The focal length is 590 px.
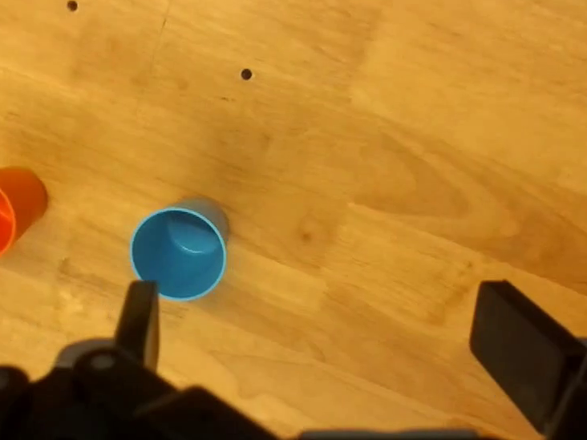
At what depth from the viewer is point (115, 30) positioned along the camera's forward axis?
49.4 cm

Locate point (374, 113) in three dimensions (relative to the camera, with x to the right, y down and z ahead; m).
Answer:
(0.066, -0.088, 0.504)

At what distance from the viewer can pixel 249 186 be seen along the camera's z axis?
524mm

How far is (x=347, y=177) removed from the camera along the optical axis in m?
0.518

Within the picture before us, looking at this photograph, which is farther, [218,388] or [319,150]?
[218,388]

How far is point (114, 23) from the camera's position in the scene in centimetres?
49.3

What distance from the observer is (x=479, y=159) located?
0.510m

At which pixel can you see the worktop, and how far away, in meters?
(423,130), 0.506 meters

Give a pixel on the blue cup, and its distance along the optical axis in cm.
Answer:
(179, 253), 54.0 cm

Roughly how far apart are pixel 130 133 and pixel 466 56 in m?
0.286

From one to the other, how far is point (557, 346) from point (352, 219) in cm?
39.5

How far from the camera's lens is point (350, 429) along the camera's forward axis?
1.904 feet

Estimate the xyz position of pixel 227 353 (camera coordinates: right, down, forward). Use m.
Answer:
(-0.065, 0.130, 0.566)

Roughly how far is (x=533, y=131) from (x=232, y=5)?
0.263 meters

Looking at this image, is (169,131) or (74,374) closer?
(74,374)

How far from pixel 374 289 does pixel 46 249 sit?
31.4 centimetres

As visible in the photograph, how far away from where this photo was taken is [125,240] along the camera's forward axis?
21.34 inches

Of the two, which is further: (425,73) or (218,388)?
(218,388)

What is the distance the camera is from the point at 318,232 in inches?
20.93
